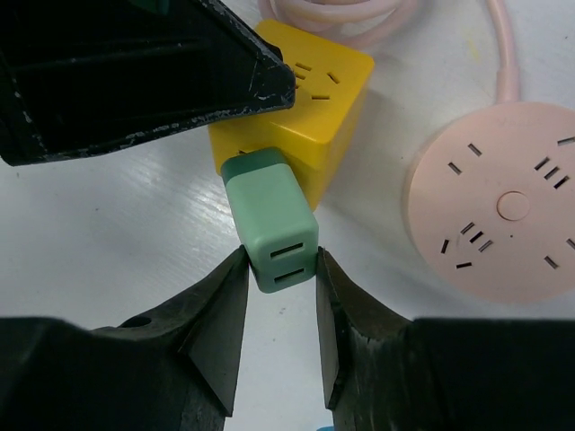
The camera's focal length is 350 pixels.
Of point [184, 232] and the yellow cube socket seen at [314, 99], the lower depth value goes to the yellow cube socket seen at [314, 99].
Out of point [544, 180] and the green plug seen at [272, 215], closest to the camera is the green plug seen at [272, 215].
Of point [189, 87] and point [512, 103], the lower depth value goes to point [189, 87].
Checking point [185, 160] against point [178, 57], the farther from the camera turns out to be point [185, 160].
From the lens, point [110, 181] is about 9.7 inches away.
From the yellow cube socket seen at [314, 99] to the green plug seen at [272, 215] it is 2.1 inches.
